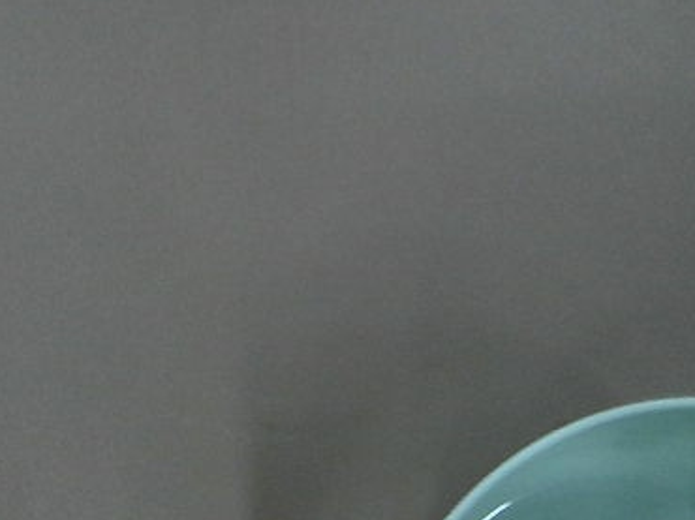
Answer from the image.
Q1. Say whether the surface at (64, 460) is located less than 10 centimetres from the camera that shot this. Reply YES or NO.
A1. NO

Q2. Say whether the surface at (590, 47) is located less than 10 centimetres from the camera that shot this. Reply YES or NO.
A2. NO

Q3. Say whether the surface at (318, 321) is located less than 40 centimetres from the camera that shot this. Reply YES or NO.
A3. YES

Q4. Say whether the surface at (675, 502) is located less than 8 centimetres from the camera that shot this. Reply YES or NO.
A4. NO

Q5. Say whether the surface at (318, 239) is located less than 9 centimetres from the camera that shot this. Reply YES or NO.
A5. NO

